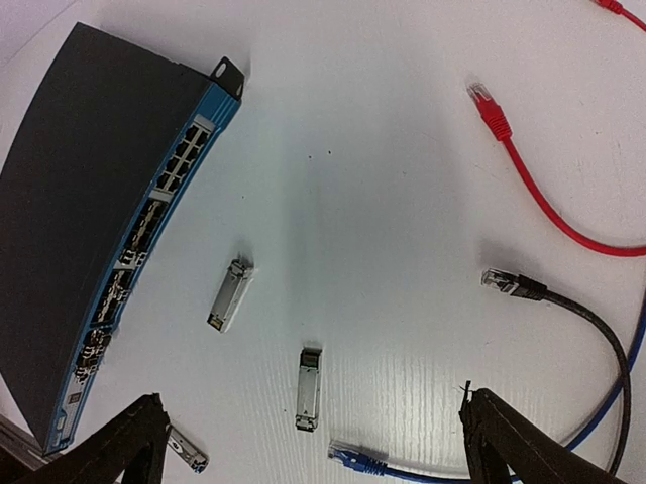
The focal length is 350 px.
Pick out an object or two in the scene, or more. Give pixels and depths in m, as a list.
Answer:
- black plug [510,284]: 0.186 m
- red plug [487,106]: 0.202 m
- blue plug [355,459]: 0.207 m

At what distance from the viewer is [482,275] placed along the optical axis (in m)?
0.201

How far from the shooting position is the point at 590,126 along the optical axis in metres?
0.183

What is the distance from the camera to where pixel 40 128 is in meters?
0.296

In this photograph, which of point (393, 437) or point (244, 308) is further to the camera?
point (244, 308)

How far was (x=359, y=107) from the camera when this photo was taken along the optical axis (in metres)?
0.234

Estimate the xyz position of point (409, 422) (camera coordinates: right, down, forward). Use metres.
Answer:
(0.063, 0.122, 0.208)

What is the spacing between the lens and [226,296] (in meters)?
0.246

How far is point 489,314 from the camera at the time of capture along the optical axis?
0.652 feet

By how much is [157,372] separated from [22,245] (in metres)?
0.217

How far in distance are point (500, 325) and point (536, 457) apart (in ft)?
0.511

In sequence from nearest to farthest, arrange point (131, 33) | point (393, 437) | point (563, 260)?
point (563, 260), point (393, 437), point (131, 33)

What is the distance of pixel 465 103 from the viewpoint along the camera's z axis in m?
0.211

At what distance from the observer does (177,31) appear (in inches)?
11.68

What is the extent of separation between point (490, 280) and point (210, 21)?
0.333 metres

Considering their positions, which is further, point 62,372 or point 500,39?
point 62,372

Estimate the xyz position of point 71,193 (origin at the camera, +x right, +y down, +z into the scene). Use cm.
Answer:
(-22.4, -4.6, 26.2)

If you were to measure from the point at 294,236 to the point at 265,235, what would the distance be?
0.022m
